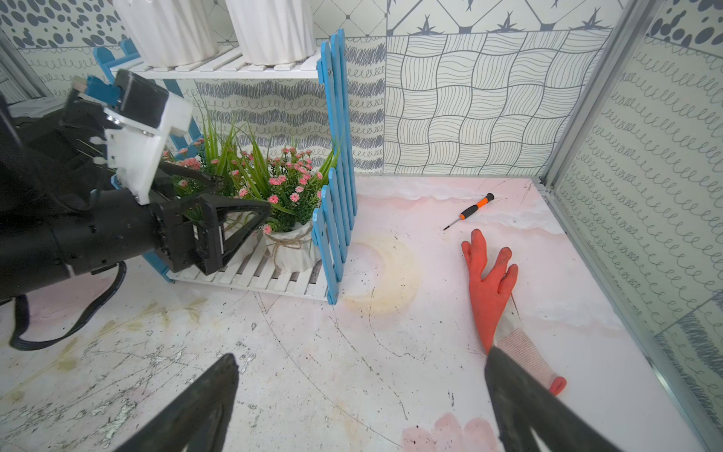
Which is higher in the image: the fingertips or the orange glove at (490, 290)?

the orange glove at (490, 290)

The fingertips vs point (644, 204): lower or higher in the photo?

lower

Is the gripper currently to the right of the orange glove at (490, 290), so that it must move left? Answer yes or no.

no

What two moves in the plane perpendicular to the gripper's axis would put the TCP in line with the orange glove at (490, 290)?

right: 18.7 cm and down: 15.6 cm

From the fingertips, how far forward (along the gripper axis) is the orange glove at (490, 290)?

22.2 cm

